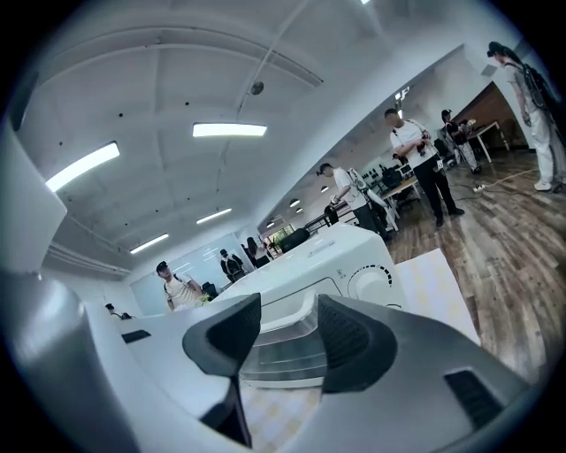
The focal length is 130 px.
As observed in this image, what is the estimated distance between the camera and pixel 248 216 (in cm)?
564.8

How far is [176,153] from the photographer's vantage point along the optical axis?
234.5 centimetres

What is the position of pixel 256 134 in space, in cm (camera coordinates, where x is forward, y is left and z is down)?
(220.5, 58.8, -181.4)

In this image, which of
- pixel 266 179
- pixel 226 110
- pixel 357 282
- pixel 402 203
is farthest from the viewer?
pixel 266 179

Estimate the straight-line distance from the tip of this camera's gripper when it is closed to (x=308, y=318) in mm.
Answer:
44

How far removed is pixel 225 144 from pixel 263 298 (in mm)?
4015

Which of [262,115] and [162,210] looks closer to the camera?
[262,115]

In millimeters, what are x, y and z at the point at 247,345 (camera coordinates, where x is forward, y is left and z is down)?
(72, 27, 79)

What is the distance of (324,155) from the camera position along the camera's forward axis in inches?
120.28

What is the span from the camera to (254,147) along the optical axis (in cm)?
363.3

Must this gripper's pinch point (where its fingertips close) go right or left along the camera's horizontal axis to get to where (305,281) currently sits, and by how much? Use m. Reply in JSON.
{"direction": "right", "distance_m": 0.030}

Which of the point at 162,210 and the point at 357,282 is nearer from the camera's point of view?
the point at 357,282

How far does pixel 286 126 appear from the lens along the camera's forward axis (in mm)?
3081

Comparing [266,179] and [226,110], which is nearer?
[226,110]

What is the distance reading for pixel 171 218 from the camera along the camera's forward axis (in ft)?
13.355

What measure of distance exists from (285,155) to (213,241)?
413.4 cm

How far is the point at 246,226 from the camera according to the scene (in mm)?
5611

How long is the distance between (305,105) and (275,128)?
1.029 meters

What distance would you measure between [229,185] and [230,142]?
6.409 feet

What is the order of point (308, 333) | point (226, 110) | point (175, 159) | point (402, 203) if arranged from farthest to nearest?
point (402, 203)
point (175, 159)
point (226, 110)
point (308, 333)

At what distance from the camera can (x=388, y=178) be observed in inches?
103.05

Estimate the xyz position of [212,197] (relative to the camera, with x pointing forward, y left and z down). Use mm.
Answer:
(4776, 2902, -1229)

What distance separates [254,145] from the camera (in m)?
3.562

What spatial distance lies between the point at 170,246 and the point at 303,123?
19.934ft

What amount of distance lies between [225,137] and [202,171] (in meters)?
1.254

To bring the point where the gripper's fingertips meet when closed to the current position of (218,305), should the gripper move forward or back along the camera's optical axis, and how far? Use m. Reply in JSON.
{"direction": "back", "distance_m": 0.033}

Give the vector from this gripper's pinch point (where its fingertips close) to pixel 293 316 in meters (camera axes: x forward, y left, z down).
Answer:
(0.016, -0.013, 0.036)
